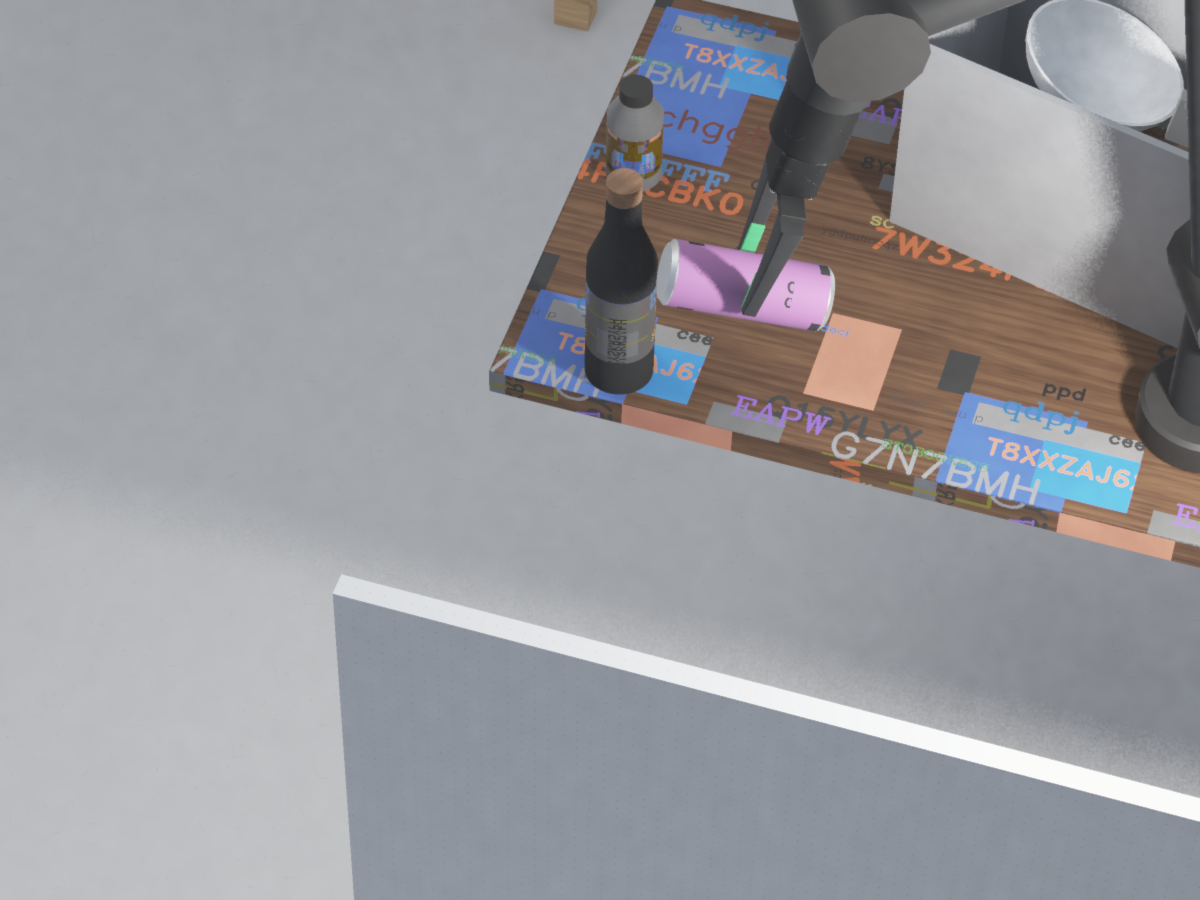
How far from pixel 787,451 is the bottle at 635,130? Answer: ~0.34 meters
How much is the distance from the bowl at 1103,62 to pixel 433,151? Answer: ~1.49 meters
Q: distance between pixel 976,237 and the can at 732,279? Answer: ~0.43 meters
